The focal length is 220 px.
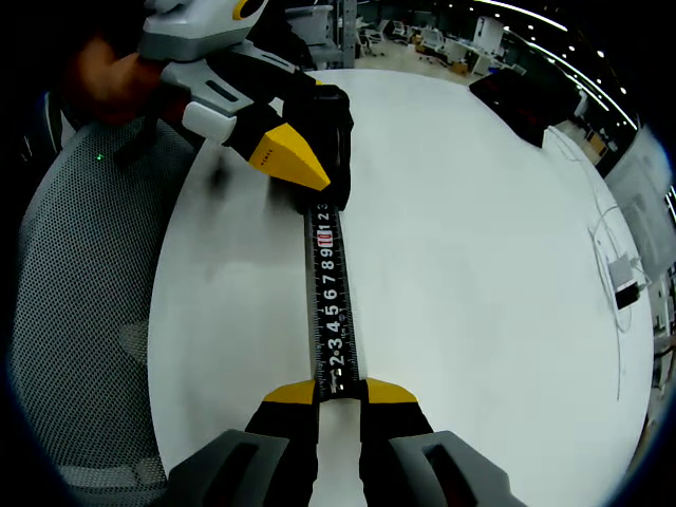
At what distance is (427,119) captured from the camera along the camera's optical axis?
219mm

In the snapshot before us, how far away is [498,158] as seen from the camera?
198 mm

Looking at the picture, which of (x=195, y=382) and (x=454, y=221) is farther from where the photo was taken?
(x=454, y=221)

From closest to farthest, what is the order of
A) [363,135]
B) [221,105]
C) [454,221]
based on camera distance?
1. [221,105]
2. [454,221]
3. [363,135]

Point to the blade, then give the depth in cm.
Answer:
(329,306), 12.5 cm

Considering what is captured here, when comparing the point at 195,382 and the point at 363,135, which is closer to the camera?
the point at 195,382

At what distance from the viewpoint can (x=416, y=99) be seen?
244mm

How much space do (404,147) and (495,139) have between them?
0.526ft

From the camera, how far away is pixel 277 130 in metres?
0.11

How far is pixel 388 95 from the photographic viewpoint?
0.25m

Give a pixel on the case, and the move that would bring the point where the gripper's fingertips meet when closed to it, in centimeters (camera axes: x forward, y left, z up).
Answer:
(329, 120), offset (0.7, 1.2, 16.5)

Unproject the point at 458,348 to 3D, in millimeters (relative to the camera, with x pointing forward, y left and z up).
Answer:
(127, -78, -53)

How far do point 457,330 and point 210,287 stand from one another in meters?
0.18

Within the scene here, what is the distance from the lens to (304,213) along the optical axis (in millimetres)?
164

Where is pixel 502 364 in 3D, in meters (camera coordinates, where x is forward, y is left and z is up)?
(0.120, -0.117, -0.070)

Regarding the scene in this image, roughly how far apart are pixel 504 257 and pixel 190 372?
0.850 ft

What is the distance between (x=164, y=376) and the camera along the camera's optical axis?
117 mm

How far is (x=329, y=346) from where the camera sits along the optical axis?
11.4 centimetres

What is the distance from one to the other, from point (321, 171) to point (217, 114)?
0.253ft
